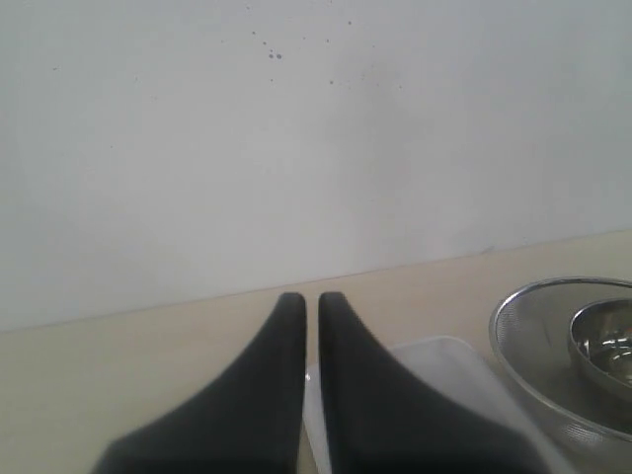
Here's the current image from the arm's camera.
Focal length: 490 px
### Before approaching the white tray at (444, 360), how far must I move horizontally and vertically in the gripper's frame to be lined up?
132 millimetres to the right / 241 millimetres down.

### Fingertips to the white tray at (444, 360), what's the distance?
About 416 millimetres.

